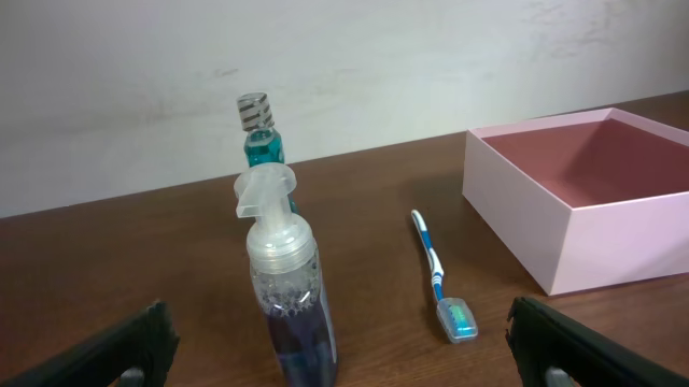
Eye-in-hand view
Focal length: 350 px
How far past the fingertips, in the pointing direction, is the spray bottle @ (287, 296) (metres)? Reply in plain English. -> Only counting the approach direction, the spray bottle @ (287, 296) is forward of the fingertip plane by 0.077 m.
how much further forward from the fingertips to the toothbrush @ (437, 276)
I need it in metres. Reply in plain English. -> Depth-wise, along the approach, the toothbrush @ (437, 276) lies in front of the fingers by 0.198 m.
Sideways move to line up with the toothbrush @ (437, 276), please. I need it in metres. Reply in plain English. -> In the left-right direction, the toothbrush @ (437, 276) is displaced from the claw by 0.088 m to the right.
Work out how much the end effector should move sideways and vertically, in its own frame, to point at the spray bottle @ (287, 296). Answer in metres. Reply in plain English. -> The sideways and vertical offset from the gripper's axis to the spray bottle @ (287, 296) is 0.031 m to the left and 0.062 m down.
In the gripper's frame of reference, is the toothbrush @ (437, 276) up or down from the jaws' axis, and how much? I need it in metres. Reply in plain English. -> The up/down offset of the toothbrush @ (437, 276) from the tool axis, in the gripper frame, is 0.147 m down.
